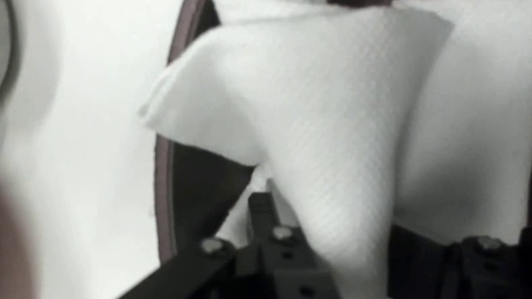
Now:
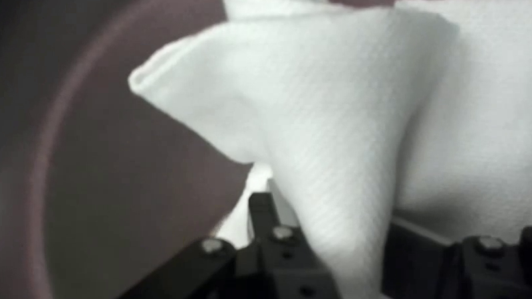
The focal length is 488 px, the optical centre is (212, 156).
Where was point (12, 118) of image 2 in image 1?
hidden
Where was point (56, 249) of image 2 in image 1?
hidden
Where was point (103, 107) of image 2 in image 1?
hidden
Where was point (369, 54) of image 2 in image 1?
moved
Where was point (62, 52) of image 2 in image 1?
hidden
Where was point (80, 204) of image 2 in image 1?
hidden
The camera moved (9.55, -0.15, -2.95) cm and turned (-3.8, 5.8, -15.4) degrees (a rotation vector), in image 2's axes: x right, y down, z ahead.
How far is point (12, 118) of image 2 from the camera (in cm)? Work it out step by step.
Match in image 1: hidden, so can't triangulate
Depth ≈ 19.3 cm
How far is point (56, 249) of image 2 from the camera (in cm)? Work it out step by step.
Match in image 1: hidden, so can't triangulate
Depth ≈ 21.4 cm
